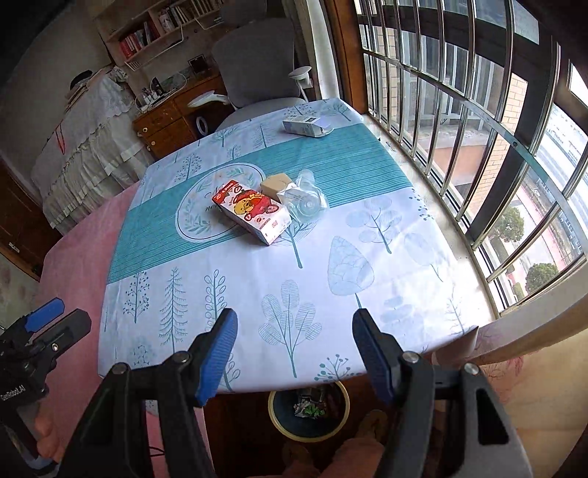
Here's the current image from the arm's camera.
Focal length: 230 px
Let me know the depth of the bin at <308, 411>. Report lengths in millimetres. Roughly is fine. Digits only. 627
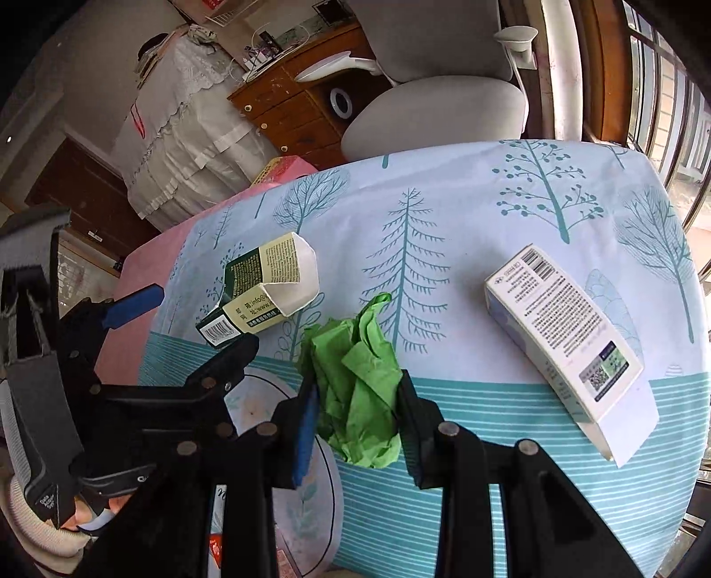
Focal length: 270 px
Let me know the depth of the wad at <356, 383>. Report lengths in millimetres. Roughly is fine. Digits only. 98
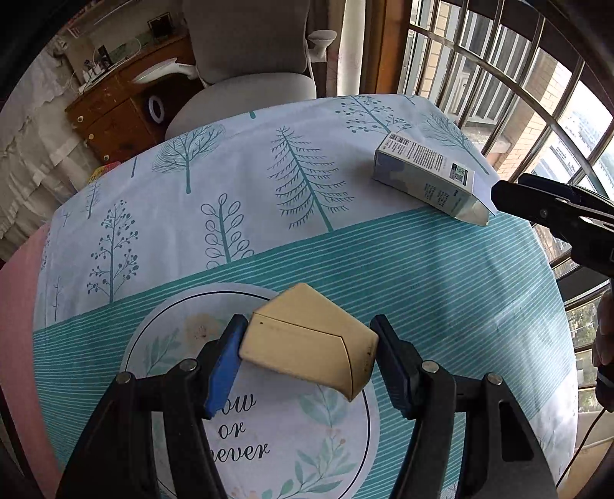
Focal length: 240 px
Let me know the depth of the tan box at <307, 345>. Report lengths in millimetres. Roughly is fine. Digits only. 96
